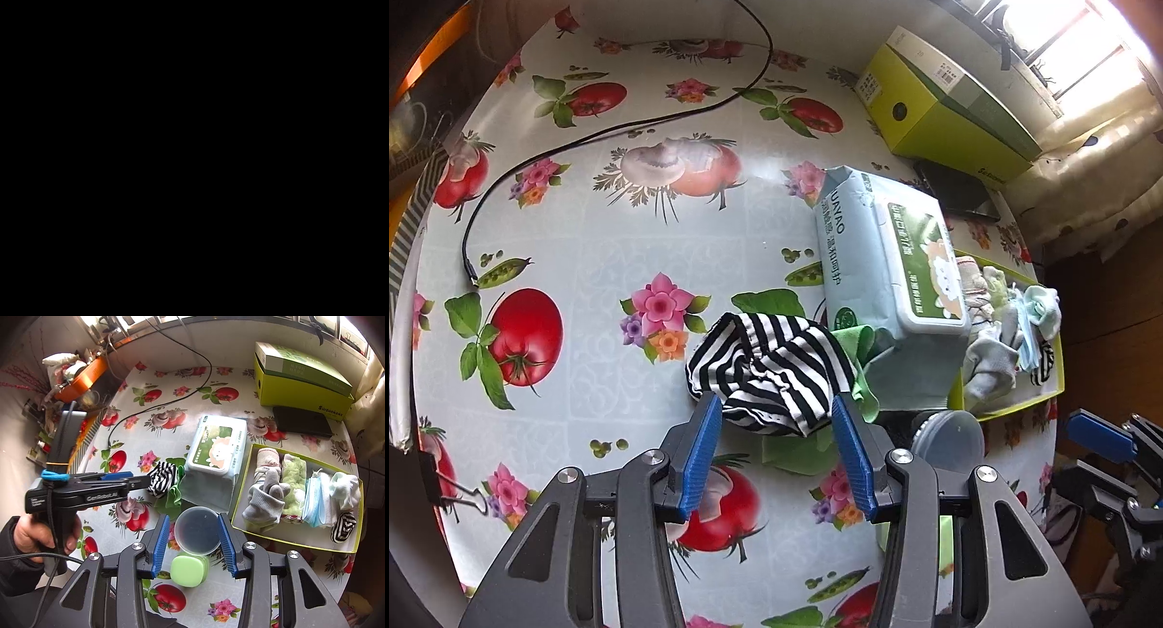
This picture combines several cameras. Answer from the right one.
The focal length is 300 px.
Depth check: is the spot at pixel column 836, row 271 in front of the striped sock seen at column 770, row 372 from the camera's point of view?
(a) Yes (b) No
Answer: b
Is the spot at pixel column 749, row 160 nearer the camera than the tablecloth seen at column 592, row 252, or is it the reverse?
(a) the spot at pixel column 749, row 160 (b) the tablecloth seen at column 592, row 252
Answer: b
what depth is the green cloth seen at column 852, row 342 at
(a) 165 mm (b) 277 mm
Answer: a
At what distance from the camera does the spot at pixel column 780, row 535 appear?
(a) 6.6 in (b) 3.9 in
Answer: a
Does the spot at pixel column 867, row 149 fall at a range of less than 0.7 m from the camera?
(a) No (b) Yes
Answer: b
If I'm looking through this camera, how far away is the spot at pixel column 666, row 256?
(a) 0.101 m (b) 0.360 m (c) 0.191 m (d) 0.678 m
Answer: c
